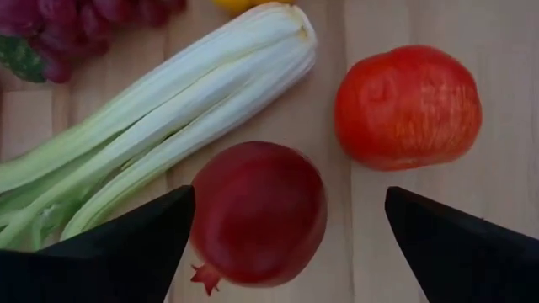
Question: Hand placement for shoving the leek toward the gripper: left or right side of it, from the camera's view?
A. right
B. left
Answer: B.

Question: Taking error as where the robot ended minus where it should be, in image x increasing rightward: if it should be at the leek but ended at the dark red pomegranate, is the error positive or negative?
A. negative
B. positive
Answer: B.

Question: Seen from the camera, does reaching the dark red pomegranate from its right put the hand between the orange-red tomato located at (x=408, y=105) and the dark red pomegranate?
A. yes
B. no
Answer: A.

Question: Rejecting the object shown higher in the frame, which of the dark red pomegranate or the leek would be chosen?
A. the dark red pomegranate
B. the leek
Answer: A.

